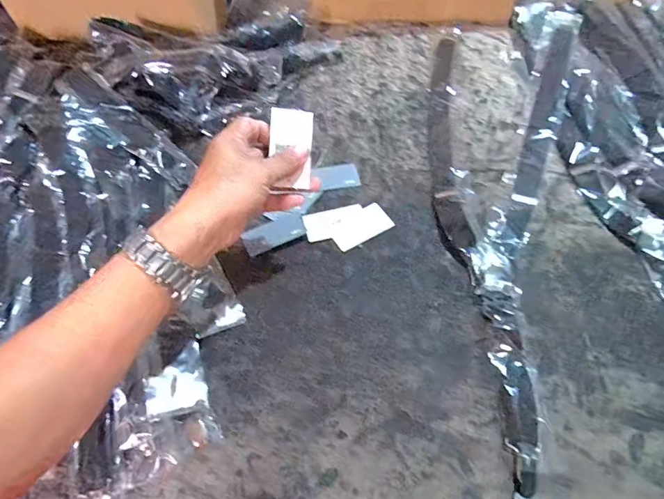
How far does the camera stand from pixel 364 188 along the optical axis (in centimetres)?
52.8

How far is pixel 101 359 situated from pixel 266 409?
0.15m

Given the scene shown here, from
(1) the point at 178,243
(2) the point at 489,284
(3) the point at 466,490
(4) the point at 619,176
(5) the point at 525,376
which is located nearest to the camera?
(1) the point at 178,243

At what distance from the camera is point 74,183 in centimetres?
48.7

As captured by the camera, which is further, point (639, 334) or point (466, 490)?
point (639, 334)

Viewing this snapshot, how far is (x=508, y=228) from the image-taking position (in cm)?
47.9

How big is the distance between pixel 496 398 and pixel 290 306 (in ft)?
0.70

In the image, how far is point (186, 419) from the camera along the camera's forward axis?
0.38m

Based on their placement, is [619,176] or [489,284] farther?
[619,176]

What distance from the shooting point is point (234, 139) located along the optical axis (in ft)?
1.20

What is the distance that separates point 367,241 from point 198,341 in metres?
0.21

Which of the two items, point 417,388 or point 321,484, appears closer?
point 321,484

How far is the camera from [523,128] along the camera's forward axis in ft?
1.89

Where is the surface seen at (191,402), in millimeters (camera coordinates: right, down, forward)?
(-127, 137, 381)

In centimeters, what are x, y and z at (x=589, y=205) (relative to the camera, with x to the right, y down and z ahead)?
(30.4, -5.1, 49.8)

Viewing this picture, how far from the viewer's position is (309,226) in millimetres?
494

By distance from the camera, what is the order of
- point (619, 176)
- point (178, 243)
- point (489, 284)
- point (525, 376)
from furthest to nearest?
1. point (619, 176)
2. point (489, 284)
3. point (525, 376)
4. point (178, 243)

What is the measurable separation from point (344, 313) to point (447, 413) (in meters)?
0.13

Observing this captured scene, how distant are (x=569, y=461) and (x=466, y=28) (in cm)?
65.9

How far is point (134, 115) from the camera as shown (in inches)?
21.13

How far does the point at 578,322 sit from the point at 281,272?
31.0 cm

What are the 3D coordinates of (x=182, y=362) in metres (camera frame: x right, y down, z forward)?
(-0.140, 0.105, 0.394)

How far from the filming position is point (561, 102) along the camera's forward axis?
57.6 centimetres
